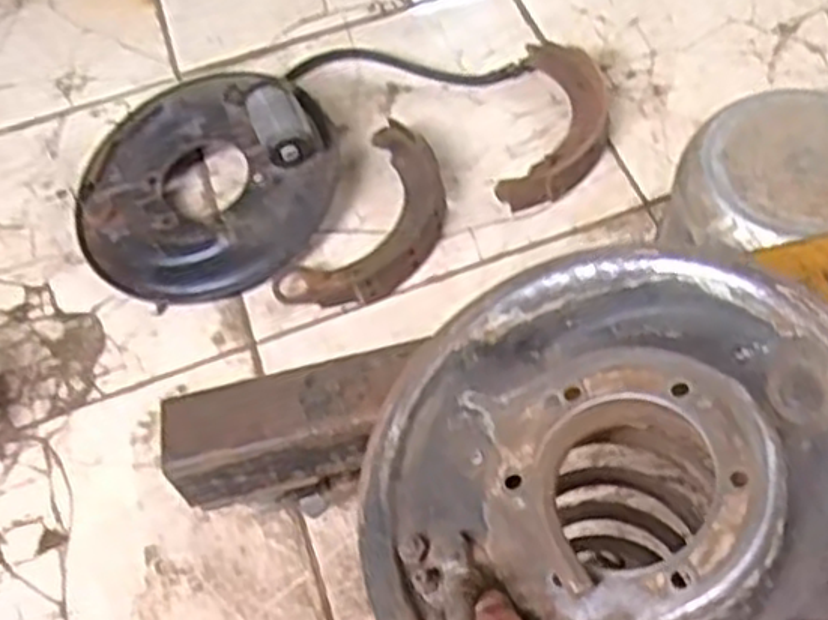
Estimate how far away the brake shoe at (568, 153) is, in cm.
102.7
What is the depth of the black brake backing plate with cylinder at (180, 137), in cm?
98.9
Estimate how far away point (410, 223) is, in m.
0.956
